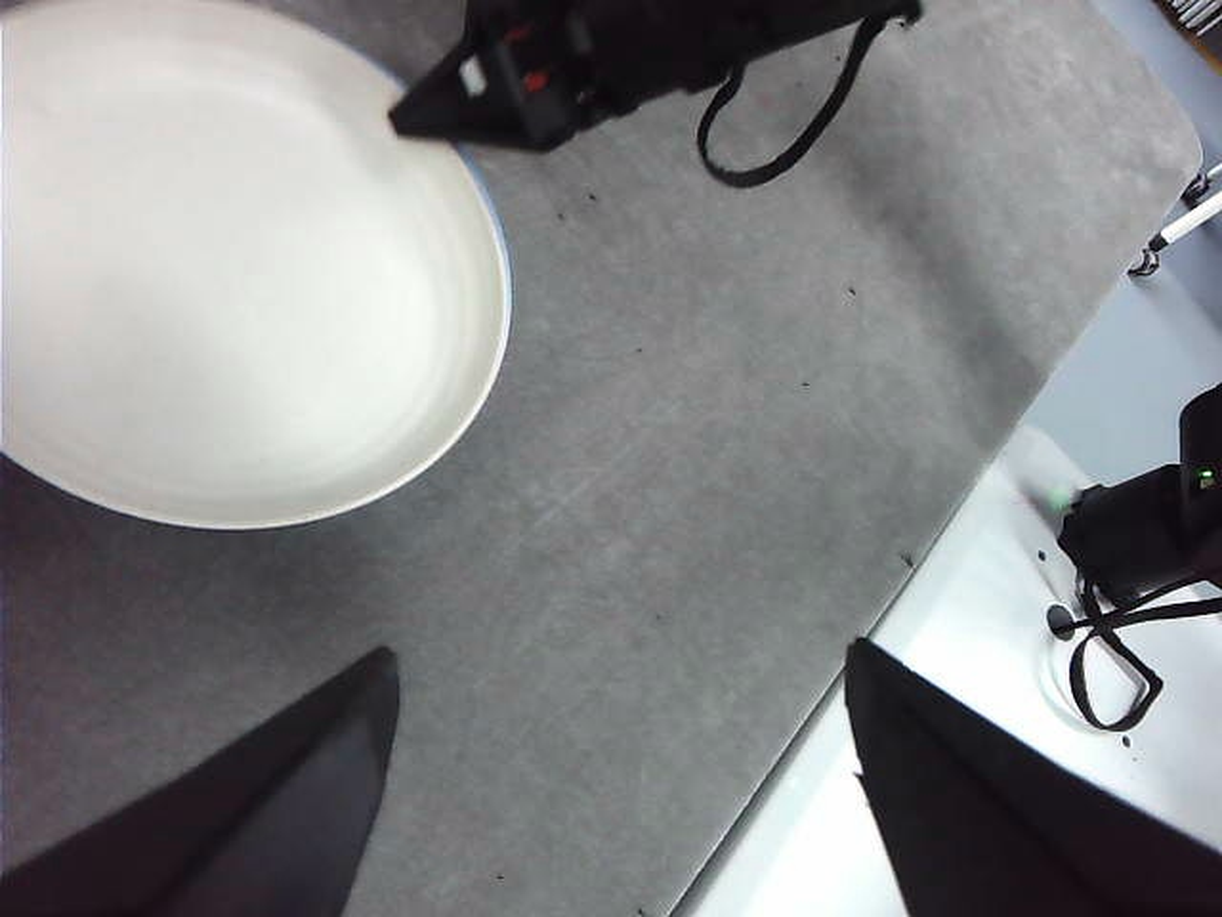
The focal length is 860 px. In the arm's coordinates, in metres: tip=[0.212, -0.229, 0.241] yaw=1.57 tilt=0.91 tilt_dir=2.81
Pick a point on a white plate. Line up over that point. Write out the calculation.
White plate: at (256, 285)
Spot straight below the gripper: (390, 817)
Offset right in the image ~ -0.077 m
Offset up in the image ~ 0.177 m
Image right, in the arm's axes = (cos(yaw), sin(yaw)) = (cos(1.57), sin(1.57)) = (0.001, 1.000)
Image up, in the arm's axes = (-sin(yaw), cos(yaw)) = (-1.000, 0.001)
Move = offset right * image right + offset up * image up = -0.077 * (0.001, 1.000) + 0.177 * (-1.000, 0.001) = (-0.177, -0.077) m
Goal = tip + move = (0.212, -0.229) + (-0.177, -0.077) = (0.035, -0.306) m
Distance to move = sqrt((-0.177)**2 + (-0.077)**2) = 0.193 m
Lined up before moving (within 0.02 m)? 0.193 >= 0.02, so no
